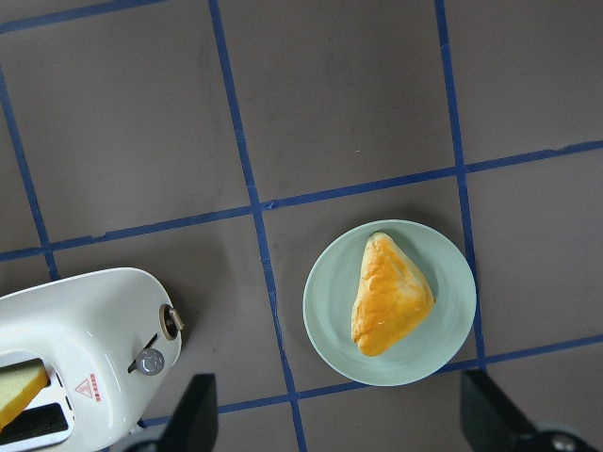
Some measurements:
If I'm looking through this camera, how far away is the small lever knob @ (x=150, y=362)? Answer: 38.1cm.
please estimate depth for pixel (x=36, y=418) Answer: 37.7cm.
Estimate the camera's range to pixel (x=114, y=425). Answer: 36.7cm.
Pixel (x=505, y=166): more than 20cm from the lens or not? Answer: Yep.
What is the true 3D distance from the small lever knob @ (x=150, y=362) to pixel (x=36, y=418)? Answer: 11.0cm.
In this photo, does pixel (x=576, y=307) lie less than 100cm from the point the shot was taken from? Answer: Yep.
